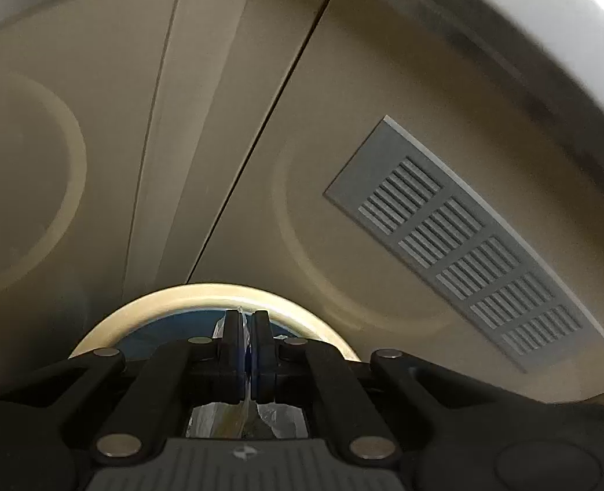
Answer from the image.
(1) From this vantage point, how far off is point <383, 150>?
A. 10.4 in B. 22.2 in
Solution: A
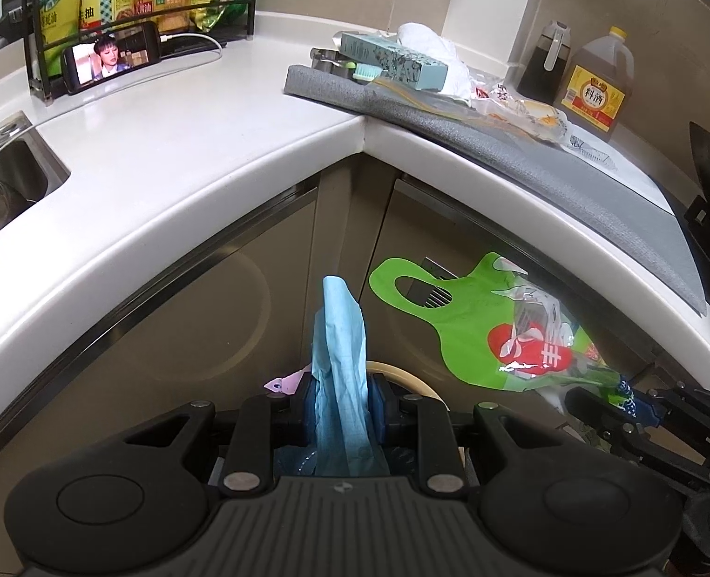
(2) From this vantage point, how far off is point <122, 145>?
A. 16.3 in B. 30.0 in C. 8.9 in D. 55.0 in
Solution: C
